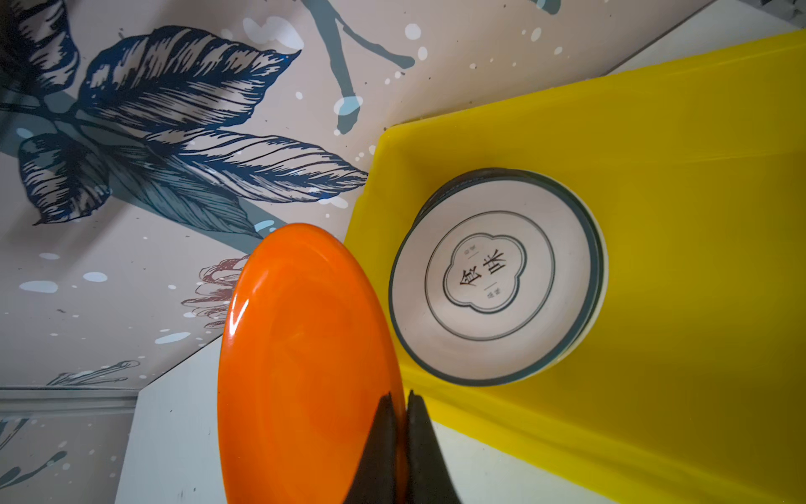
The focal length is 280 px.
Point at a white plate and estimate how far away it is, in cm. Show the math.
Position in the image: (499, 282)
Edges: (449, 381), (550, 179)
Size in pixels = sqrt((550 - 449)**2 + (381 - 179)**2) = 226 px
Actual size ~ 17.6 cm
Depth = focal length * actual size / size in pixels = 280 * 17.6 / 226 = 21.8 cm
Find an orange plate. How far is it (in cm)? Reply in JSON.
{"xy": [309, 368], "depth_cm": 13.3}
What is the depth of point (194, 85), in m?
0.246
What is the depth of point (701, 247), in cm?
21.5
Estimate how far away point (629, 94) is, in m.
0.197
